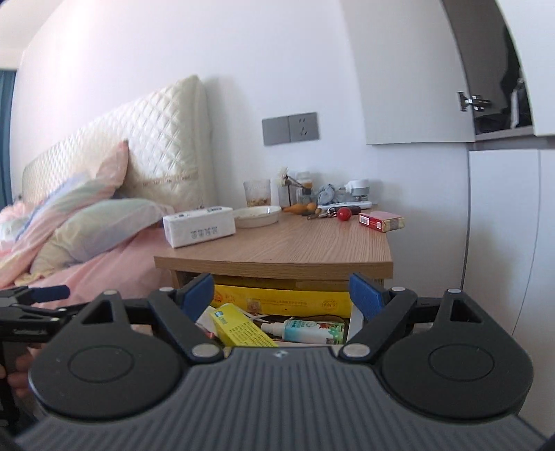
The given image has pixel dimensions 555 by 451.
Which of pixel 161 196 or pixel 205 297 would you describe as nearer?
pixel 205 297

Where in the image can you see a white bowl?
[257, 215]

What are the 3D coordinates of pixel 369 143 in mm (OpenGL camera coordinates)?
(246, 202, -681)

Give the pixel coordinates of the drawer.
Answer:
(354,323)

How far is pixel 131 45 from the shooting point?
0.831 metres

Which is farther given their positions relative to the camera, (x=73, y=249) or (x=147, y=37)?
(x=147, y=37)

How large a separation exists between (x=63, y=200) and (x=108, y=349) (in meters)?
0.710

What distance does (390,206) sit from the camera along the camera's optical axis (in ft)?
2.353

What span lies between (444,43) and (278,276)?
2.609ft

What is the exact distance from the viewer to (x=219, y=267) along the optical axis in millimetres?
376

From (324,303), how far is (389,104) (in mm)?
568

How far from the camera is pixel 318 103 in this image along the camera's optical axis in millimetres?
710

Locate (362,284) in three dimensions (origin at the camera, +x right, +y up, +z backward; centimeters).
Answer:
(3.8, -3.2, -11.3)

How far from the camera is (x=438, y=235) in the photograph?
2.256 feet

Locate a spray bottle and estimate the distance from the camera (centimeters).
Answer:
[305,330], 34.5 centimeters

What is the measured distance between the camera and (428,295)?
28.76 inches

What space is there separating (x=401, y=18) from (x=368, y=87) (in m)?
0.277

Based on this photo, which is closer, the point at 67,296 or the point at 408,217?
the point at 67,296

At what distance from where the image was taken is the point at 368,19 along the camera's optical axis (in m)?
0.583

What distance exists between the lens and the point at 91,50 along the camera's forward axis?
90.6 centimetres

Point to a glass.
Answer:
[257,193]
